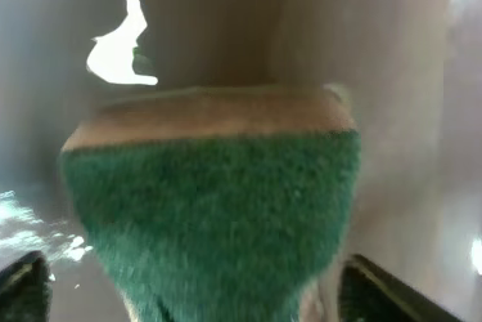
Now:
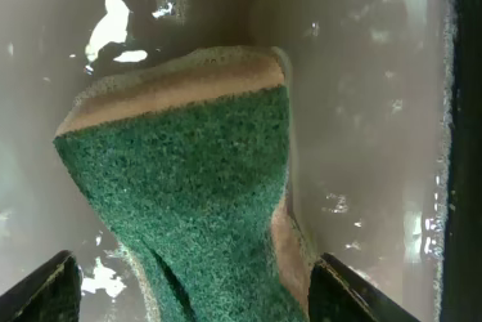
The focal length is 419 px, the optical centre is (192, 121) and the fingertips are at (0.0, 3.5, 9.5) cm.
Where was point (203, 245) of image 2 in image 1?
[227, 307]
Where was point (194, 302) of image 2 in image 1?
out of view
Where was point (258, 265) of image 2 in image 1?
out of view
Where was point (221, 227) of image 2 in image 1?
[253, 290]
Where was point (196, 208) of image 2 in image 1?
[228, 262]
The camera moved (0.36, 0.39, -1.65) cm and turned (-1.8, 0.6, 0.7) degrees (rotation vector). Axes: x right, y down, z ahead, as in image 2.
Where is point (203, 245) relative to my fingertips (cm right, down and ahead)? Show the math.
Same point in image 1: (227, 307)
Lens distortion: small
Without the rotation = (227, 307) rotated by (1.8, -0.6, -0.7) degrees = (224, 291)
Shift in y = 291 − 245 = 46 px
Pixels from centre = 291 − 121 = 170 px
Depth = (focal length × move down − pixels from centre × move ahead) ÷ shift = (419 × 0.39 − 170 × (-1.65)) ÷ 46 = (163.41 − (-280.5)) ÷ 46 = 443.91 ÷ 46 = 9.7 cm
Right of the camera = (x − centre x) × depth ÷ focal length = (203 − 192) × 9.7 ÷ 419 = 0.3 cm
Down from the camera = (y − centre y) × depth ÷ focal length = (245 − 121) × 9.7 ÷ 419 = 2.9 cm
Offset = (right, down, depth) − fingertips = (0.3, 2.9, 9.7) − (0.0, 3.5, 9.5) = (0.3, -0.6, 0.2) cm
Between the fingers? yes
